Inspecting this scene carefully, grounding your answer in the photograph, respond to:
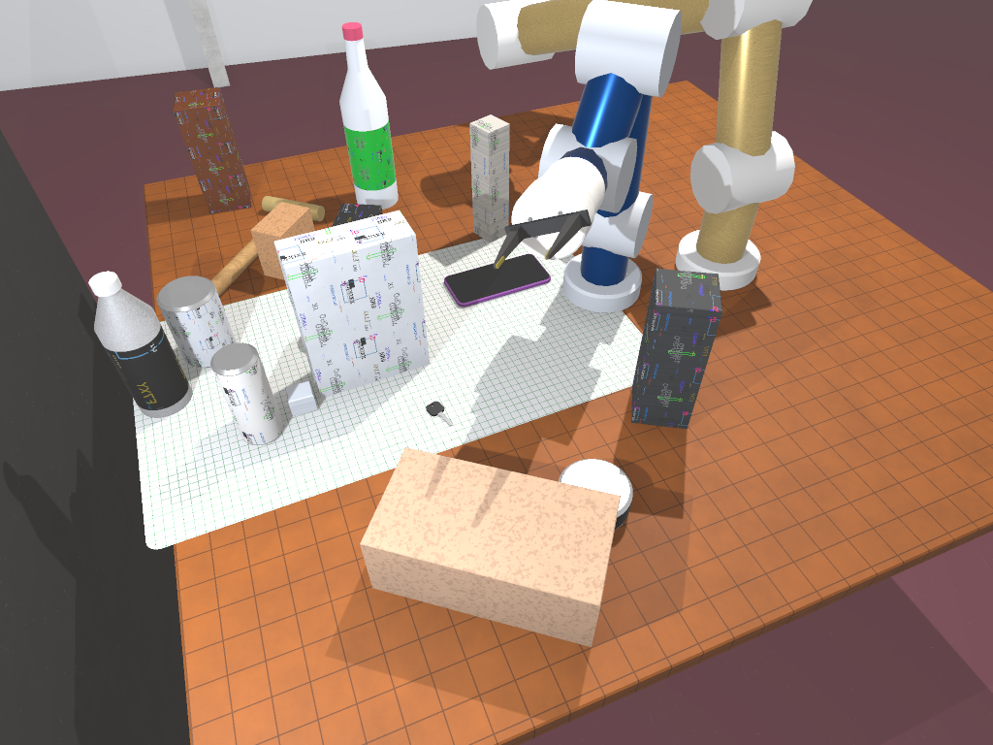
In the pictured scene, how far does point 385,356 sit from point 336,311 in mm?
109

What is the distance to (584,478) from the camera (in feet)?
2.56

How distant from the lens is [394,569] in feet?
2.23

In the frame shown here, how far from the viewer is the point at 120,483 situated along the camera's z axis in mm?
1243

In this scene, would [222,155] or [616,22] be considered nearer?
[616,22]

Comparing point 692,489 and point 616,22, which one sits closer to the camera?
point 616,22

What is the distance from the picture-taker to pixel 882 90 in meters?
3.28

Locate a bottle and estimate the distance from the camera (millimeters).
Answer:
(367, 126), 1119 millimeters

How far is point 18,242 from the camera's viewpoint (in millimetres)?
1091

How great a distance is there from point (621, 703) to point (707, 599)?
2.483 ft

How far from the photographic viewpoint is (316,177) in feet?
4.31

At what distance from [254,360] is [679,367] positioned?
1.606ft

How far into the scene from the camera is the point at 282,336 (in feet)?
3.28

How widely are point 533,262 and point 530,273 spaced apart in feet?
0.09

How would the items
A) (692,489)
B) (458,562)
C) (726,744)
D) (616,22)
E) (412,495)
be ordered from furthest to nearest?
(726,744), (692,489), (616,22), (412,495), (458,562)

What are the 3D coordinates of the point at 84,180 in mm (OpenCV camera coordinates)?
(-1654, -769, 2745)

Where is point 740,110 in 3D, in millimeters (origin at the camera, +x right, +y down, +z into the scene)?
(326, -350, 912)

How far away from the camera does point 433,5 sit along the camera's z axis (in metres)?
3.62
